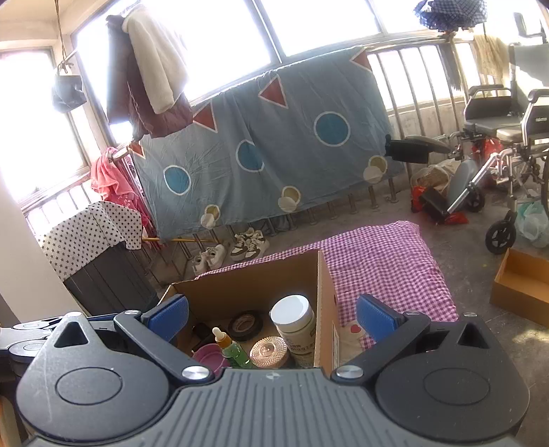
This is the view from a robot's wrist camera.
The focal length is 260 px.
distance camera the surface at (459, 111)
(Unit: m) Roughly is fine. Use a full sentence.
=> The surface at (459, 111) lies at roughly 1.3 meters from the camera.
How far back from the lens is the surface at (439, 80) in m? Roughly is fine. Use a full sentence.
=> Along the camera's viewing axis, the surface at (439, 80) is 1.2 meters out.
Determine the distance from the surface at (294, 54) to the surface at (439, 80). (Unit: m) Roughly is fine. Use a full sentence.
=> The distance separating the surface at (294, 54) and the surface at (439, 80) is roughly 0.9 meters.
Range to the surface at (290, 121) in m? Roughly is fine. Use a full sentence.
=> In this image, the depth of the surface at (290, 121) is roughly 1.4 meters.
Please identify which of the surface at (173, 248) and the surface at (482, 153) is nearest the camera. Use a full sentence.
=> The nearer to the camera, of the surface at (173, 248) and the surface at (482, 153), is the surface at (482, 153).
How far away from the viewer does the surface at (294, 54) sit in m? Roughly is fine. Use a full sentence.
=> The surface at (294, 54) has a depth from the camera of 1.4 meters.
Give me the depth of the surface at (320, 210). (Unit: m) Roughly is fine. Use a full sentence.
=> The scene depth at the surface at (320, 210) is 1.7 meters.
